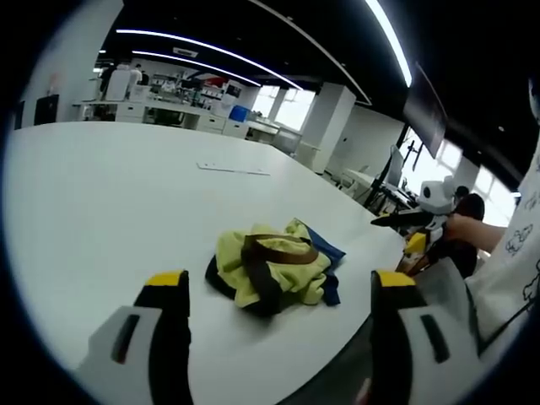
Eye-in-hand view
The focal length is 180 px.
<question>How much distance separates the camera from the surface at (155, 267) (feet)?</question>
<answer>0.6</answer>
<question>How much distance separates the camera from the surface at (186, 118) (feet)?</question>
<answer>8.1</answer>
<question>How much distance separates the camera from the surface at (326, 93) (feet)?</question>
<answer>13.5</answer>
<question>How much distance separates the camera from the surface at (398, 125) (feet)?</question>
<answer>12.8</answer>
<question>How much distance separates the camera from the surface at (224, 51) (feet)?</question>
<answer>11.6</answer>
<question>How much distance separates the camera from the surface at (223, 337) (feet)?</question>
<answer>0.5</answer>
